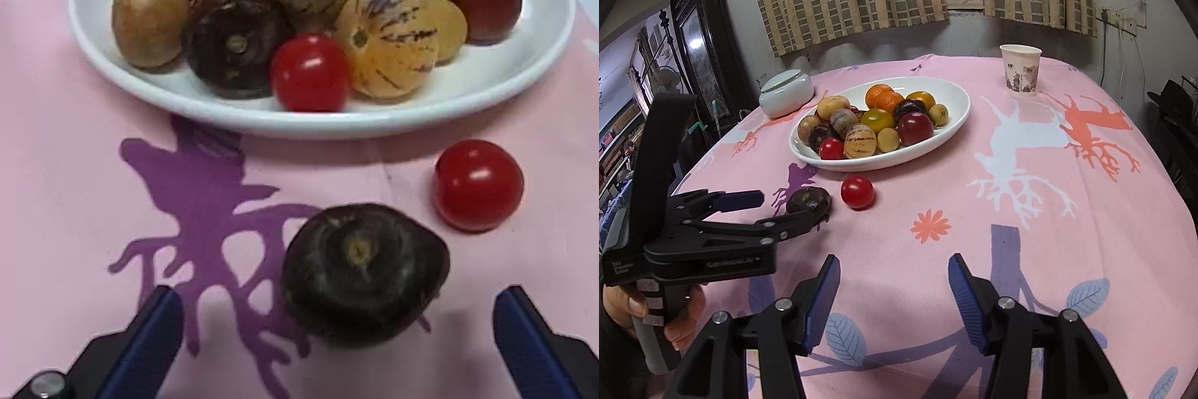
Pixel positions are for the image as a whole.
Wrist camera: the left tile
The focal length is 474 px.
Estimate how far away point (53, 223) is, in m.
0.155
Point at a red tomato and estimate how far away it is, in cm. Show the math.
Pixel: (479, 186)
Edge pixels: (478, 139), (478, 233)
Apparent size = 233 - 139 = 94 px
Actual size ≈ 3.2 cm
Distance from the camera = focal length * actual size / apparent size = 474 * 3.2 / 94 = 16.1 cm
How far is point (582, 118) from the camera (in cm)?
19.7
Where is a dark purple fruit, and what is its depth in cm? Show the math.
Pixel: (365, 276)
Edge pixels: (299, 232), (419, 316)
Apparent size = sqrt((419 - 299)^2 + (316 - 232)^2) = 146 px
Actual size ≈ 4.3 cm
Distance from the camera = focal length * actual size / apparent size = 474 * 4.3 / 146 = 14.0 cm
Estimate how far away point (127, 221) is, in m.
0.157
